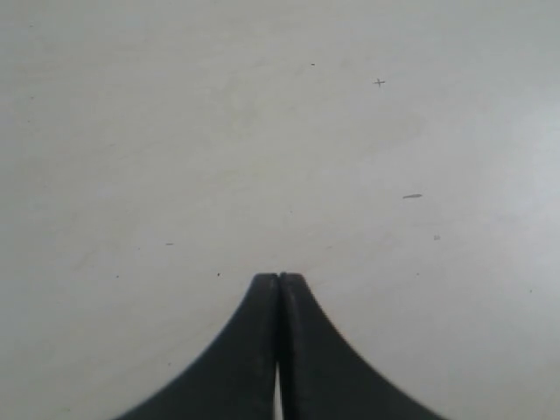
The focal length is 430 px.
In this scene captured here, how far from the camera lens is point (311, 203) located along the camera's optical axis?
287mm

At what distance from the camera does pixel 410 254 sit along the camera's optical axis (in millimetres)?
276

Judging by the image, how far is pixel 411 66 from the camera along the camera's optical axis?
364mm

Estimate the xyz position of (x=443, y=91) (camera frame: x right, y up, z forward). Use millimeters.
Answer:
(134, 81, 354)

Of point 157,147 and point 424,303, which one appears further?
point 157,147

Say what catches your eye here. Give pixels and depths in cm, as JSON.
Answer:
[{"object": "table", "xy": [262, 130], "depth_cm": 31.4}]

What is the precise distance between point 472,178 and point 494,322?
0.337 feet

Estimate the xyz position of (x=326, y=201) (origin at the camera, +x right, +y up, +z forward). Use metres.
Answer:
(0.033, -0.007, 0.289)

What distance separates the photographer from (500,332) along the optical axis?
0.839 ft

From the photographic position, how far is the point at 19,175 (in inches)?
10.88

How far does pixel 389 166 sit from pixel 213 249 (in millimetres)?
139

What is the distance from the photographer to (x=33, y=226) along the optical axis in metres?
0.260

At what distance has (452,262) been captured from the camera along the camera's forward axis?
0.276 metres

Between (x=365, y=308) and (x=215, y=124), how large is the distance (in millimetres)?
163

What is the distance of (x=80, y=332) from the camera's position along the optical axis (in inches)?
9.15

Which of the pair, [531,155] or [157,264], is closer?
[157,264]

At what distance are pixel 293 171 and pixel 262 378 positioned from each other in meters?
0.233

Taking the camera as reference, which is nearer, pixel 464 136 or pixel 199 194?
pixel 199 194
